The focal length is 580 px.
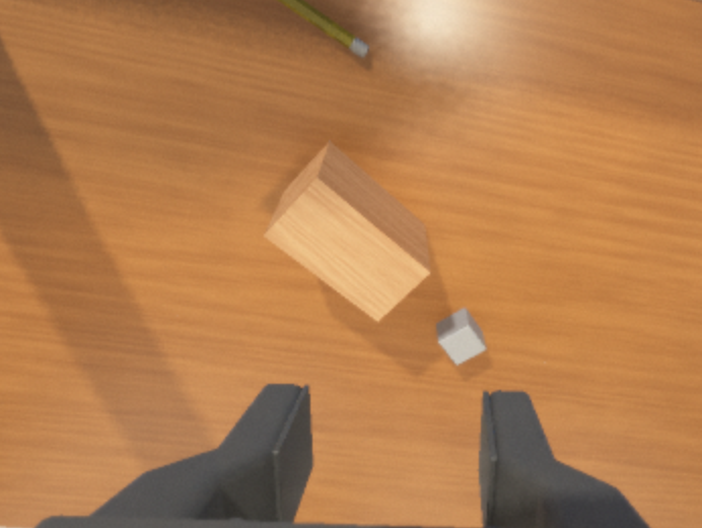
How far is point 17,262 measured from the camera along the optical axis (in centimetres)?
52.8

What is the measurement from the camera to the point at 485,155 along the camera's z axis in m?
0.45

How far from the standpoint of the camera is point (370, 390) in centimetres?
57.0

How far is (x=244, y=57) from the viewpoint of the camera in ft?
1.43

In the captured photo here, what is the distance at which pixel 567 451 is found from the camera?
0.59m

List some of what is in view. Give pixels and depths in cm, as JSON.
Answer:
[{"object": "block", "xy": [352, 232], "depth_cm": 39.7}, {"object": "pencil", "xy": [291, 1], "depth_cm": 40.6}, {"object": "cube", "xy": [461, 336], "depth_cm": 49.5}]

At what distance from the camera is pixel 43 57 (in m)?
0.45
